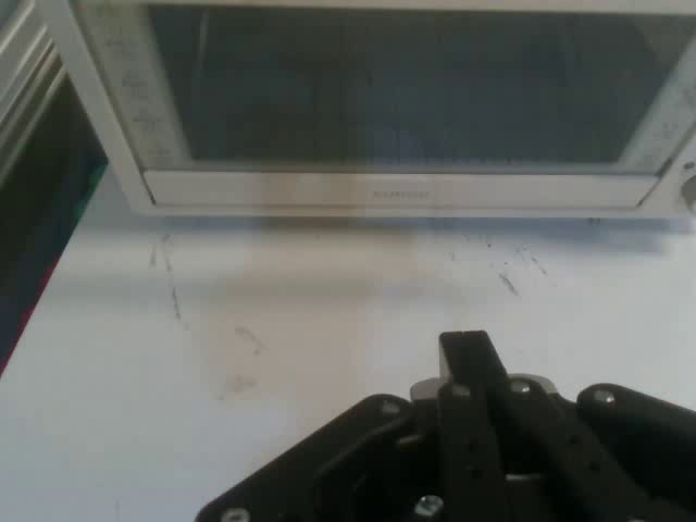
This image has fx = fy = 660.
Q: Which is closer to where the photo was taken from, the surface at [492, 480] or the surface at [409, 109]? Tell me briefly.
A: The surface at [492, 480].
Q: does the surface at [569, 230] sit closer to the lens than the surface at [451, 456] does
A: No
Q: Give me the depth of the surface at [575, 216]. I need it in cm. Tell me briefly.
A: 56.1 cm.
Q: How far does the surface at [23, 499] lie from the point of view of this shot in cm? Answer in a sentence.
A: The surface at [23, 499] sits about 44.7 cm away.
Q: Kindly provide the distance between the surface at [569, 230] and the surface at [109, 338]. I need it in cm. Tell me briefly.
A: Looks like 39.4 cm.
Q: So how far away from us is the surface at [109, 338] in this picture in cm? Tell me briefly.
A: Approximately 51.3 cm.
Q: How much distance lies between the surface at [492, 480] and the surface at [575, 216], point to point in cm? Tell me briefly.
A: About 49.4 cm.
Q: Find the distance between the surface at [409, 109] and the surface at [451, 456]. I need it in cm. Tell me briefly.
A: About 38.2 cm apart.
